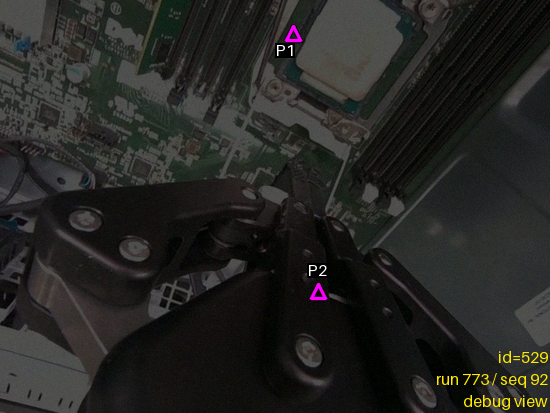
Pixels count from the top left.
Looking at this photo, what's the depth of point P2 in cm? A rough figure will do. Point P2 sits about 8cm away.
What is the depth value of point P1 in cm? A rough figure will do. It's 17cm away.
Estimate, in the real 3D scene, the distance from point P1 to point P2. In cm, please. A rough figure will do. 14cm or so.
